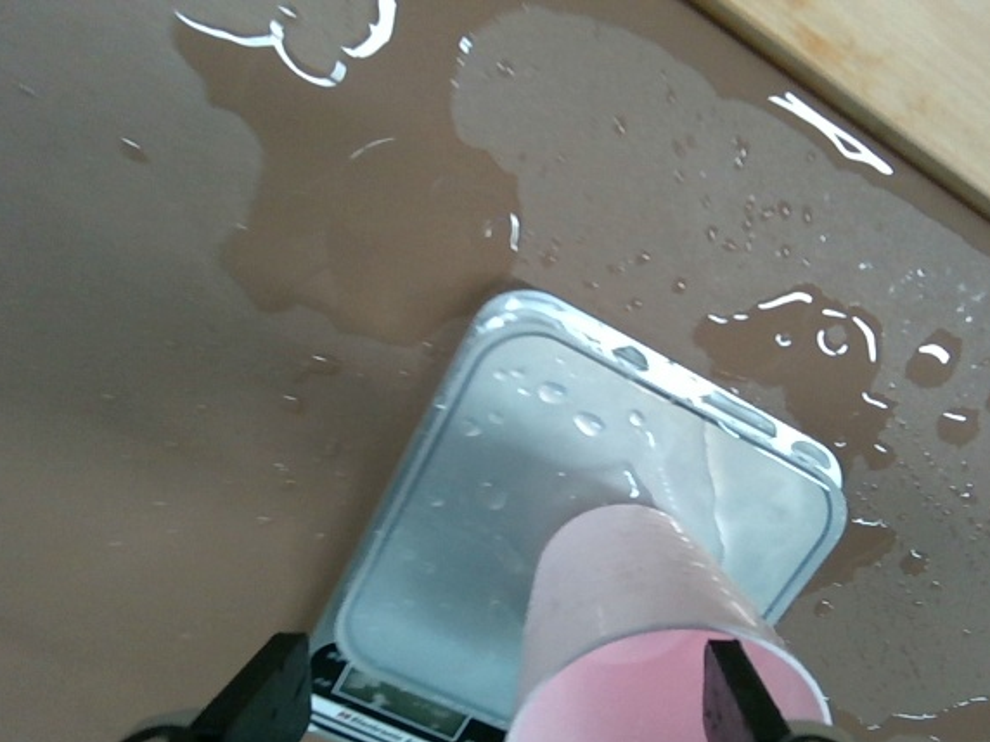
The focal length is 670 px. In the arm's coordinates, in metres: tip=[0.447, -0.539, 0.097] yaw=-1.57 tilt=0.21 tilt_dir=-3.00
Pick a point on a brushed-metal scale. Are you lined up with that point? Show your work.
Brushed-metal scale: at (509, 518)
Spot straight below the gripper: (508, 675)
Error right in the image ≈ -0.001 m
Error up in the image ≈ 0.012 m
Image right, in the arm's axes = (cos(yaw), sin(yaw)) = (cos(-1.57), sin(-1.57)) = (0.001, -1.000)
Image up, in the arm's axes = (-sin(yaw), cos(yaw)) = (1.000, 0.001)
Move = error right × image right + error up × image up = -0.001 × (0.001, -1.000) + 0.012 × (1.000, 0.001) = (0.012, 0.001) m
Goal = tip + move = (0.447, -0.539) + (0.012, 0.001) = (0.459, -0.538) m
Length of the move = √(0.012² + 0.001²) = 0.012 m
Lined up (within 0.02 m)? 0.012 < 0.02, so yes
